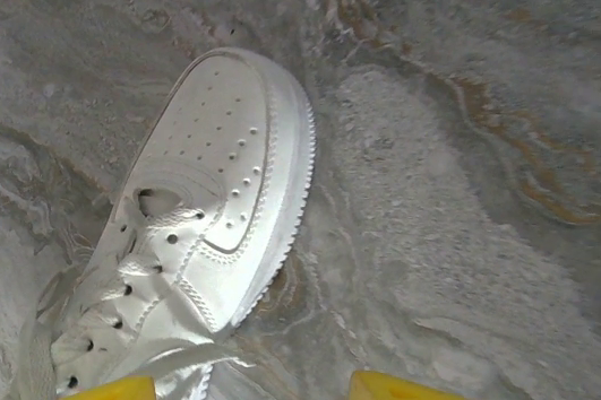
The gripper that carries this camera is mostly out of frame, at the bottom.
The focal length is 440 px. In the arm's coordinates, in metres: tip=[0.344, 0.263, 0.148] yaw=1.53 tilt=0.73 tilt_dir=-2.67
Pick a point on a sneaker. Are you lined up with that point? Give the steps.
Sneaker: pixel (195, 242)
Spot straight below the gripper: (360, 345)
Error right in the image ~ -0.050 m
Error up in the image ~ 0.044 m
Image right, in the arm's axes = (cos(yaw), sin(yaw)) = (cos(1.53), sin(1.53)) = (0.041, 0.999)
Image up, in the arm's axes = (-sin(yaw), cos(yaw)) = (-0.999, 0.041)
Move = error right * image right + error up * image up = -0.050 * (0.041, 0.999) + 0.044 * (-0.999, 0.041) = (-0.046, -0.048) m
New position = tip + move = (0.344, 0.263) + (-0.046, -0.048) = (0.298, 0.215) m
Distance to move = sqrt((-0.046)**2 + (-0.048)**2) = 0.066 m
Lined up (within 0.02 m)? 0.066 >= 0.02, so no
